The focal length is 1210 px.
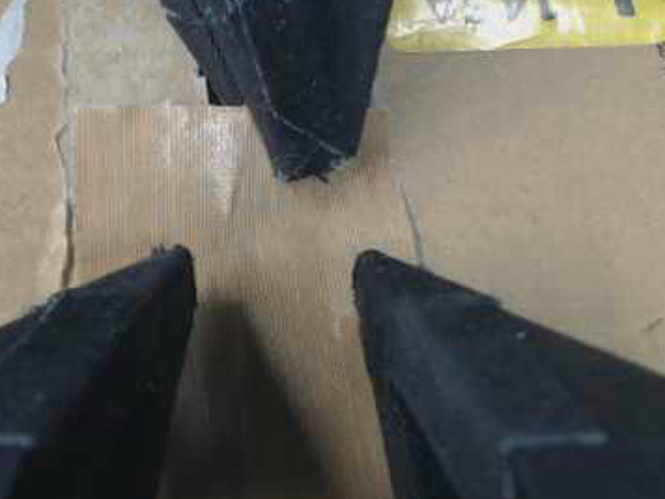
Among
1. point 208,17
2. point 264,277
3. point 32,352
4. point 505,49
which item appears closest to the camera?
point 32,352

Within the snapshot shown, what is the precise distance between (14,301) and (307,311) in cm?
4.2

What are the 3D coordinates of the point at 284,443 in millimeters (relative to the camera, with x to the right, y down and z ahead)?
(-6, 26, 160)

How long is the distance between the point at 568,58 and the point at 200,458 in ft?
0.289

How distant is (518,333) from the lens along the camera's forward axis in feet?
0.376

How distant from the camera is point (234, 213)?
0.176 meters

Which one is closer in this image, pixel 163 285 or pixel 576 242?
pixel 163 285

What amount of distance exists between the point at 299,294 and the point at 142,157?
0.033 meters

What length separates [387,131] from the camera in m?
0.186

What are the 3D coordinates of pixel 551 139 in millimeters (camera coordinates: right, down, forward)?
(34, -17, 188)

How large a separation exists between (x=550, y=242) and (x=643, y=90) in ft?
0.109

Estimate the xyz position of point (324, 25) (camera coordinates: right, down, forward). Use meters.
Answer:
(-0.001, -0.026, 0.138)

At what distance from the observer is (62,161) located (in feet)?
0.597

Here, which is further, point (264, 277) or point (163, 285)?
point (264, 277)

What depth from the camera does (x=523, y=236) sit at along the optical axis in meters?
0.179

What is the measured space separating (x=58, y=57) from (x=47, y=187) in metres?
0.024

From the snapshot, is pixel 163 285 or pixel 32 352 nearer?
pixel 32 352

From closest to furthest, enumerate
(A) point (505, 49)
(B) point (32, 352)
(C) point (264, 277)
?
(B) point (32, 352)
(C) point (264, 277)
(A) point (505, 49)

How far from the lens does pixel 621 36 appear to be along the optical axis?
7.84 inches

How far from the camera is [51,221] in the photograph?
0.580 feet

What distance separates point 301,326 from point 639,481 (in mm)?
90

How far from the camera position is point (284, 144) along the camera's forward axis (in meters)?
0.157

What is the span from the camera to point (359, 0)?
13.7 centimetres
